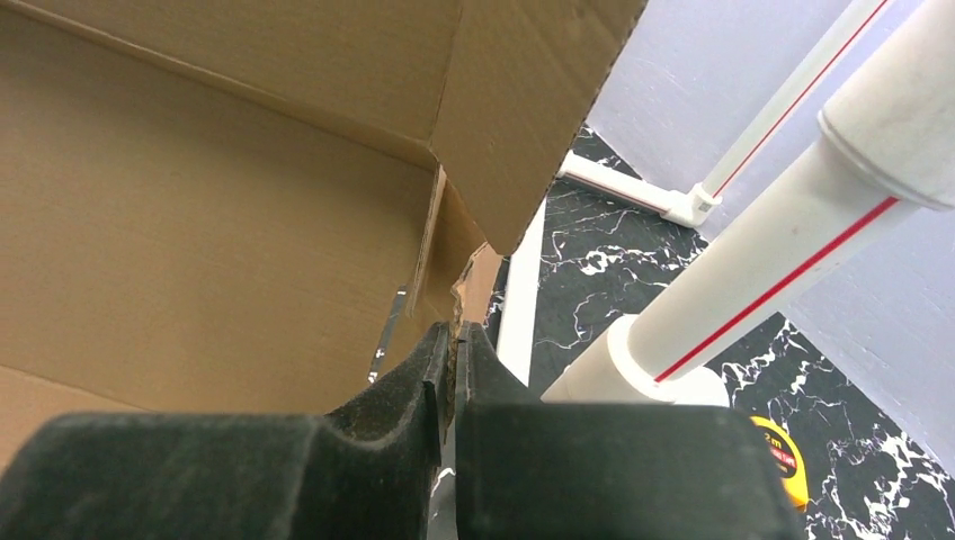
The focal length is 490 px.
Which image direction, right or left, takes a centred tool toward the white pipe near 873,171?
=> Right
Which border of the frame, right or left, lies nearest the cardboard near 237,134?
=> Left
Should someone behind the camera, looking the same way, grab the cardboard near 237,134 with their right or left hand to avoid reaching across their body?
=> Left
